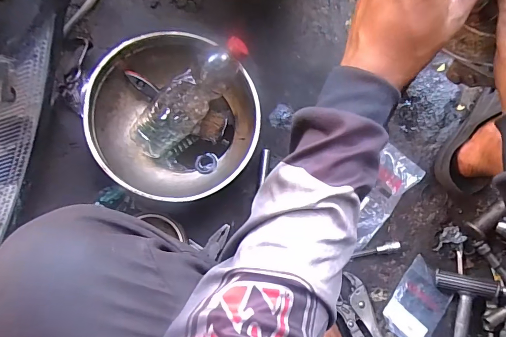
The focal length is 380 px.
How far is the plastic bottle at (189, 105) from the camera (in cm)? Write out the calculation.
Endpoints: (240, 38), (142, 152)
Physical span: about 23.0 cm
Span in pixels = sqrt((240 - 142)^2 + (152 - 38)^2) = 150 px
Depth = focal length * physical span / span in pixels = 380 * 23.0 / 150 = 58.3 cm
